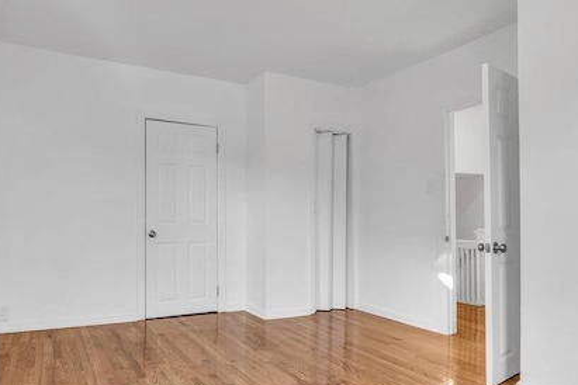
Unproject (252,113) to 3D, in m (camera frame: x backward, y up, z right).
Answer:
(-4.72, 0.89, -0.44)

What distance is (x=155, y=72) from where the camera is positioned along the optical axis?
4.30m

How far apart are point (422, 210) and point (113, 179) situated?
3.15m

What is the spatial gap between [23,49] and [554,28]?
4.12 metres

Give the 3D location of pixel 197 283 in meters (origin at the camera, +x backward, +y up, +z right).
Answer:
(-4.42, -1.02, -1.04)

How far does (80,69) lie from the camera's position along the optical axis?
389 centimetres

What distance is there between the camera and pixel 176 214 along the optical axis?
4334mm

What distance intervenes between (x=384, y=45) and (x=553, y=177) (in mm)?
1994

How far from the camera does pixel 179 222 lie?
4.35 m

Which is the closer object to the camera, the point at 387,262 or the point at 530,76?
the point at 530,76

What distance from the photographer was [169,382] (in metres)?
2.54

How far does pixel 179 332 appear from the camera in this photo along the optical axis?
3697mm

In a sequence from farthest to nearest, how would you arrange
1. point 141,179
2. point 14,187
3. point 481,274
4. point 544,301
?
point 481,274, point 141,179, point 14,187, point 544,301

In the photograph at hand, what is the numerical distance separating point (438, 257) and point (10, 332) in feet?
13.4

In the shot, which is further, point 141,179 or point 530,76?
point 141,179

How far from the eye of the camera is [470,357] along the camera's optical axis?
3333mm

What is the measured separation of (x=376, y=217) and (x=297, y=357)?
2151 millimetres

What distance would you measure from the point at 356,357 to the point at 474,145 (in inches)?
145

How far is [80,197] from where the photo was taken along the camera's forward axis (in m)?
3.80

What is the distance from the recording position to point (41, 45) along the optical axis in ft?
11.9

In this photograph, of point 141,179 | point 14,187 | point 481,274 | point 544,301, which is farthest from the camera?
point 481,274

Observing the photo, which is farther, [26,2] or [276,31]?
[276,31]

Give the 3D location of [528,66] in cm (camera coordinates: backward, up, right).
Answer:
(-274, 75, 142)
